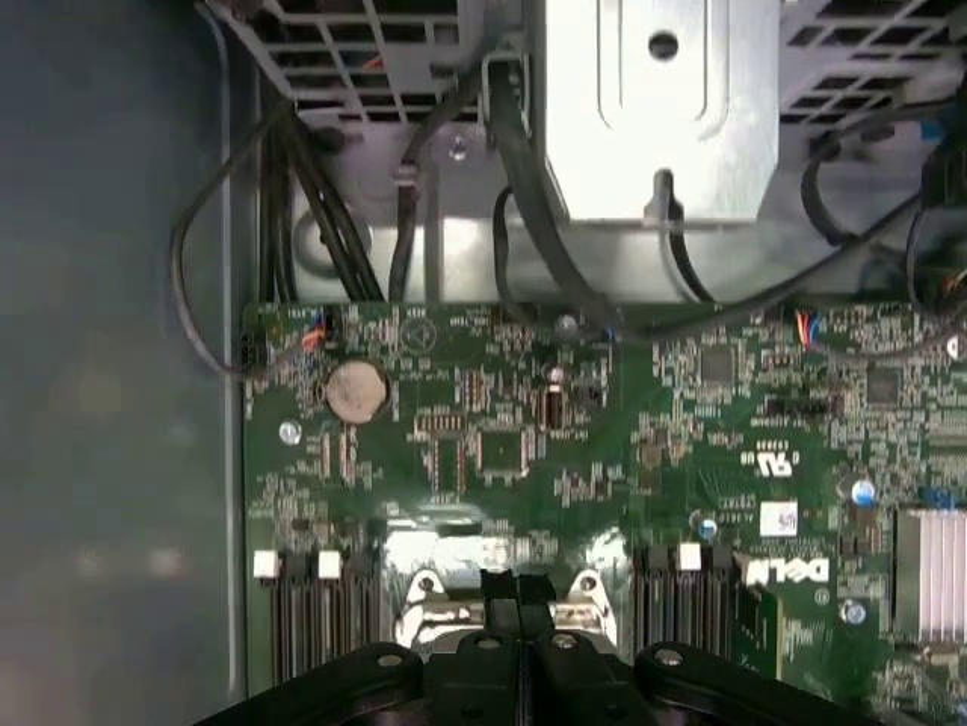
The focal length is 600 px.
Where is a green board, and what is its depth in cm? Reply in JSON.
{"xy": [499, 445], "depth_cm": 20.7}
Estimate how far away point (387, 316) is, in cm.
20.5
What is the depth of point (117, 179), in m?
0.141
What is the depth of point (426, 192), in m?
0.218
